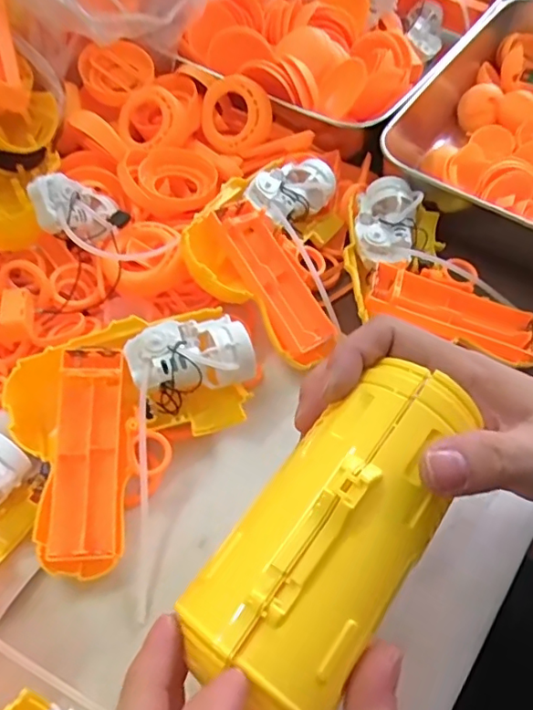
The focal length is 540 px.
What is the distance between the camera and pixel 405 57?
46.9 centimetres

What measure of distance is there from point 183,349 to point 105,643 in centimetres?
15.3

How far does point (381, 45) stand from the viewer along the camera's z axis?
466 millimetres

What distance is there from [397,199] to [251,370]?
0.540ft

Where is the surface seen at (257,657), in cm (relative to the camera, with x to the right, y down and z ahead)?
(-0.3, 8.8, 15.6)

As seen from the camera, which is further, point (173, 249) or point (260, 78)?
point (260, 78)

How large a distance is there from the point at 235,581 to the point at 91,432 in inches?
6.03

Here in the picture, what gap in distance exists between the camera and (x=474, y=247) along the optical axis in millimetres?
409

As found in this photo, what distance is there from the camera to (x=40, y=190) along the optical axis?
1.070ft

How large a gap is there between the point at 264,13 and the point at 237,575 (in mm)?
470

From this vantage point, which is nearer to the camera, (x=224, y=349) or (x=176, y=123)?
(x=224, y=349)

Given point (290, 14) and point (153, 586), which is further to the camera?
point (290, 14)

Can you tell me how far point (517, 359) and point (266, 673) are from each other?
0.255 metres

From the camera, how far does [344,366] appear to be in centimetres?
20.5

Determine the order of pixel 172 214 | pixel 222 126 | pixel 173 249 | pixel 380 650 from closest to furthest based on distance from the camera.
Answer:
pixel 380 650
pixel 173 249
pixel 172 214
pixel 222 126

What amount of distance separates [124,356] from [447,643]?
0.223m

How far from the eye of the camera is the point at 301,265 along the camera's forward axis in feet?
1.168

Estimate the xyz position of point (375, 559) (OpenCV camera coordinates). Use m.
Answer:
(0.034, 0.065, 0.170)

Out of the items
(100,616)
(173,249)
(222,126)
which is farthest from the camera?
(222,126)

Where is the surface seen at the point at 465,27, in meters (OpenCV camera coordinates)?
(0.202, -0.333, 0.547)

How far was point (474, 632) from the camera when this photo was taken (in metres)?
0.265

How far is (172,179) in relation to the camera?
419 millimetres

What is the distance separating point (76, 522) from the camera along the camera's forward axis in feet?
0.900
